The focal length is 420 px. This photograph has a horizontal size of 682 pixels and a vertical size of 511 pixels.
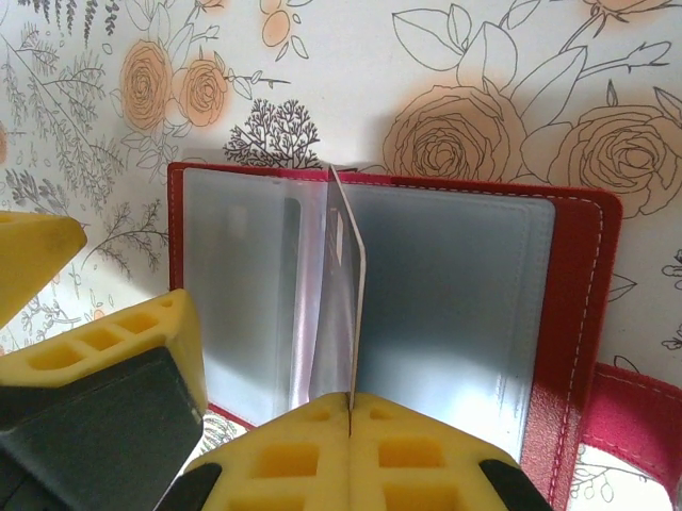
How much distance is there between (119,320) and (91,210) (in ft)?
0.443

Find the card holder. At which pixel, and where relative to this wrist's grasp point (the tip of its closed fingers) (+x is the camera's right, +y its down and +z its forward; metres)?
(581,319), offset (0.054, -0.021, 0.003)

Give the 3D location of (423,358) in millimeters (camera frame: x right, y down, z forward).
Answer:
(23, 30, 120)

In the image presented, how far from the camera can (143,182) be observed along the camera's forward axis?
0.195 metres

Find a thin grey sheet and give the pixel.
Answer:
[343,298]

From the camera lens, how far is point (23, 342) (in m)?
0.295

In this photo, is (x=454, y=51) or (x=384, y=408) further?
(x=454, y=51)

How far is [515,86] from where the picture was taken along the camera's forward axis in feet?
0.343

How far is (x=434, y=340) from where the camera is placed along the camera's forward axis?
117 mm

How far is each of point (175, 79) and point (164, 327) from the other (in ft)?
0.370

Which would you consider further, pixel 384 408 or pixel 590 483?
pixel 590 483

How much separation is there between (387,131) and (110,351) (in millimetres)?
97

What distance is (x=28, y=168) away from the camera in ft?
0.860

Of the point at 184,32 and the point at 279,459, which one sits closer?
the point at 279,459

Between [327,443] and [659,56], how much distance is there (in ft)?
0.341

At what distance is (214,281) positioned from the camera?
6.49 inches

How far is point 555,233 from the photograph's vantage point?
0.318 feet

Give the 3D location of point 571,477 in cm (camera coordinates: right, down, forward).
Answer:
(5.8, 5.7, 10.5)

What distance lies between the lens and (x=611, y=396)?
9.7 centimetres
